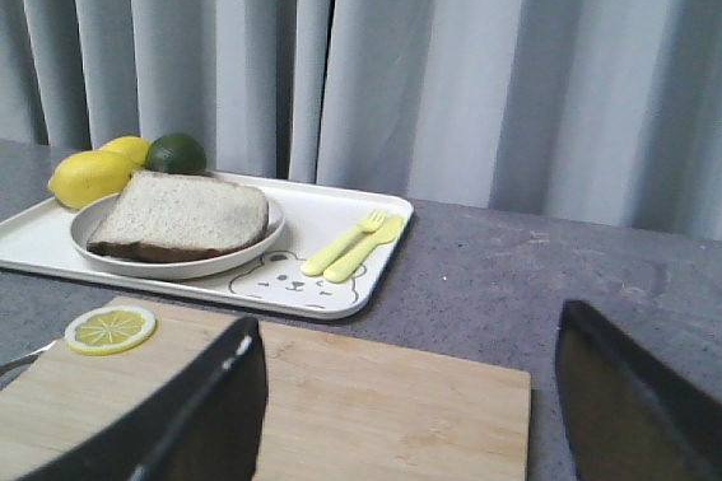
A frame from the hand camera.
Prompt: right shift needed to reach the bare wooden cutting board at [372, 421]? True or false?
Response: False.

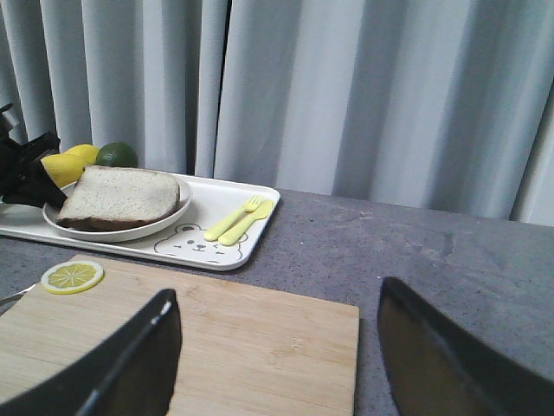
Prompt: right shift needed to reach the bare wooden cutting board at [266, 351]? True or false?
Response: False.

